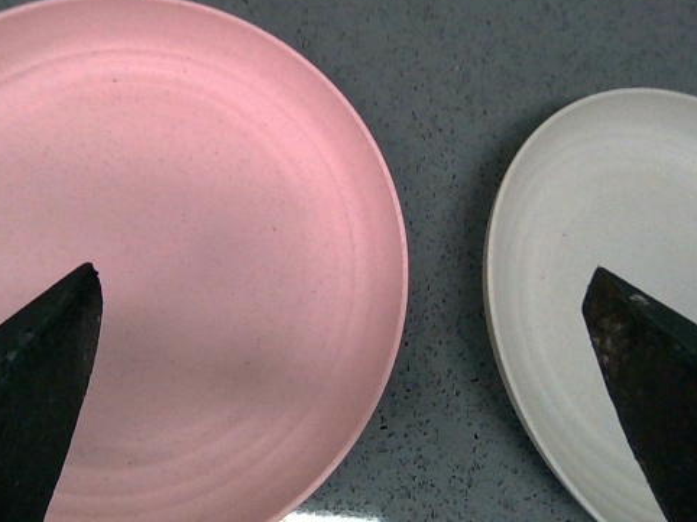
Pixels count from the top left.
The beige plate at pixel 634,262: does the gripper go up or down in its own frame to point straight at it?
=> Down.
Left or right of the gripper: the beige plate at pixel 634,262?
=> Right.
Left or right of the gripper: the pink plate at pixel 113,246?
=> Left.
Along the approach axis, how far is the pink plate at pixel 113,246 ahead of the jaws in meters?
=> 0.115m.
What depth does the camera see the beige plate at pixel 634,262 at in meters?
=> 0.281m.
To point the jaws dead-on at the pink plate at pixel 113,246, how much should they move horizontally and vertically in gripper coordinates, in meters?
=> Left: 0.081m; down: 0.075m.
